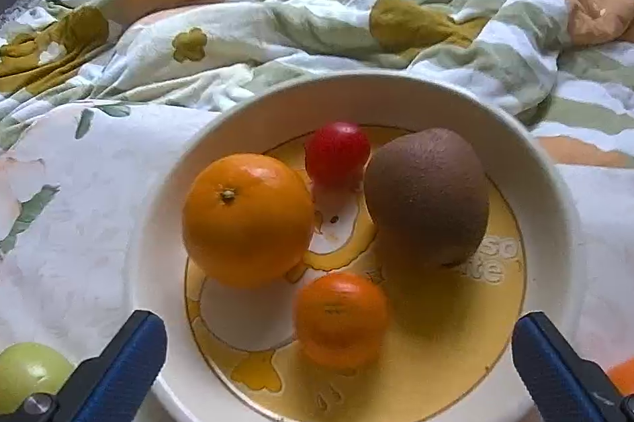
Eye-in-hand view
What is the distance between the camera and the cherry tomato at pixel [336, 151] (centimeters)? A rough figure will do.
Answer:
About 20 centimeters.
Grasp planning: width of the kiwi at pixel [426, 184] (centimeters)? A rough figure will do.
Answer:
Looks like 5 centimeters.
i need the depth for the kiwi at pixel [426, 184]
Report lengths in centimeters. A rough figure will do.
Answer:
Its depth is about 16 centimeters.
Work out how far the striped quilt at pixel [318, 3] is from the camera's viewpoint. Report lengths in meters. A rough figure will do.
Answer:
0.63 meters from the camera.
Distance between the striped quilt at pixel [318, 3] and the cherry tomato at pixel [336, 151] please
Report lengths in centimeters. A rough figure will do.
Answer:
roughly 53 centimeters
